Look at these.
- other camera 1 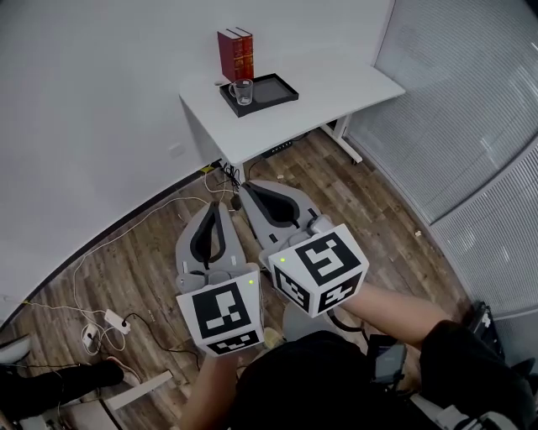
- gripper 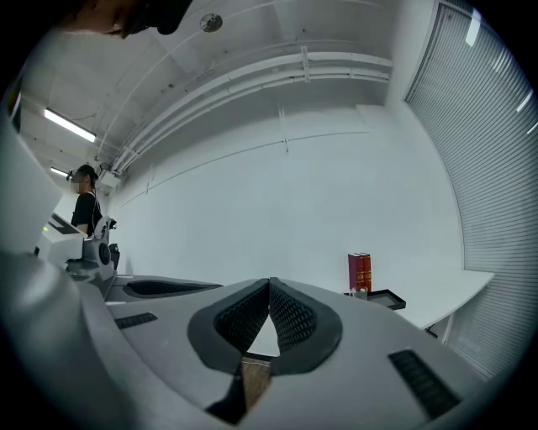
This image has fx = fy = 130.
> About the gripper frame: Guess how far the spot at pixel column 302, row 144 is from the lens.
The spot at pixel column 302, row 144 sits about 109.9 cm away.
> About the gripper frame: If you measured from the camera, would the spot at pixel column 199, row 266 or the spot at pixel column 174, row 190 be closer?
That would be the spot at pixel column 199, row 266.
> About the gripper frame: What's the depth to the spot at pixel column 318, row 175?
100.5 cm or so.
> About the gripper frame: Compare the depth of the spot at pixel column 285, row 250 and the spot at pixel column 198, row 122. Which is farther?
I think the spot at pixel column 198, row 122.
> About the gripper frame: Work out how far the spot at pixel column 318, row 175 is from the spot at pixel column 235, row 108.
~154.6 cm
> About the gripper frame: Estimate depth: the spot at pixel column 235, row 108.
145.5 cm.
